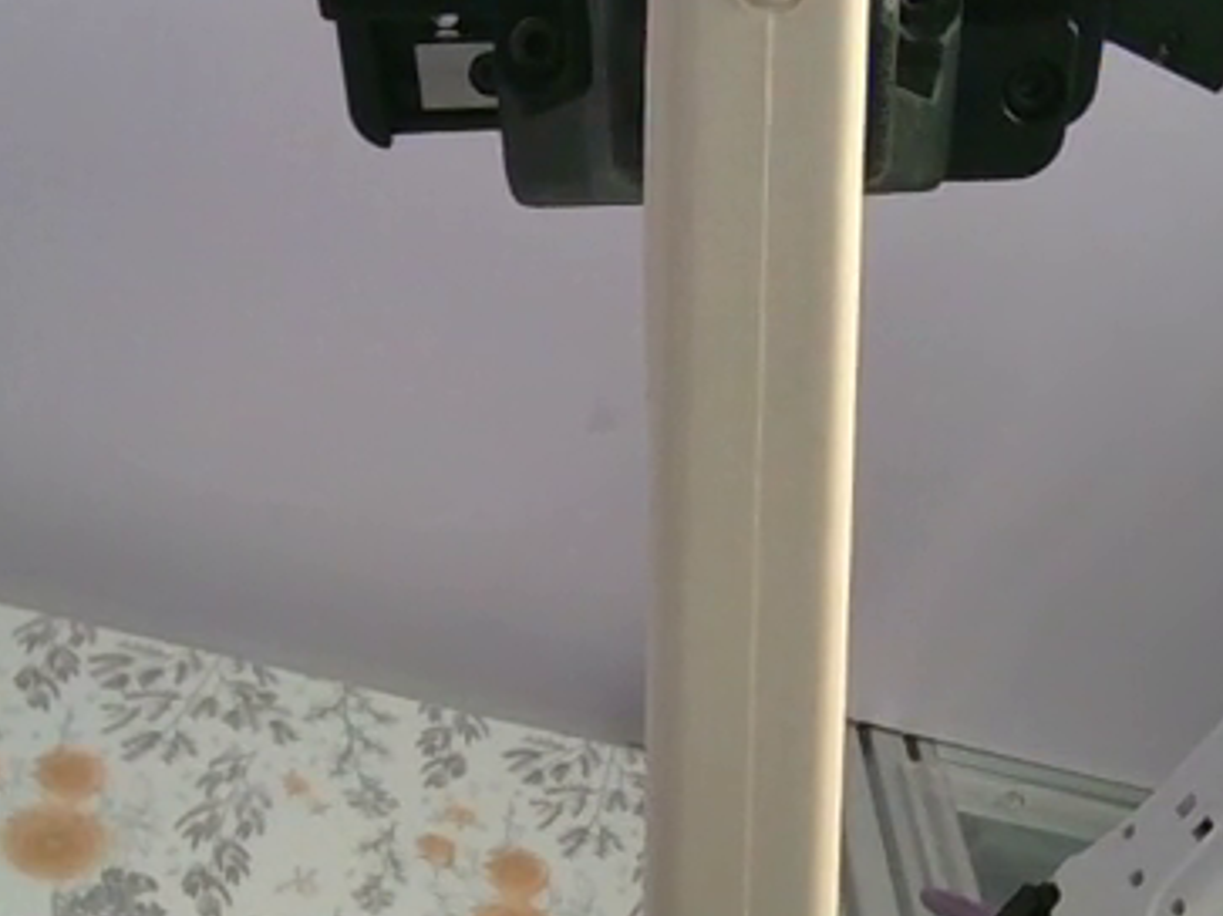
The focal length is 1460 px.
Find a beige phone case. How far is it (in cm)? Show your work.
Location: (756, 72)
Edge pixels: (656, 543), (848, 547)
Apparent size = sqrt((848 - 656)^2 + (547 - 543)^2) = 192 px
Actual size: about 1.1 cm
Depth = focal length * actual size / apparent size = 1460 * 1.1 / 192 = 8.4 cm
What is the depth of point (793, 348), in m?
0.085
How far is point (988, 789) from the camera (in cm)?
83.2
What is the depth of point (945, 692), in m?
0.836
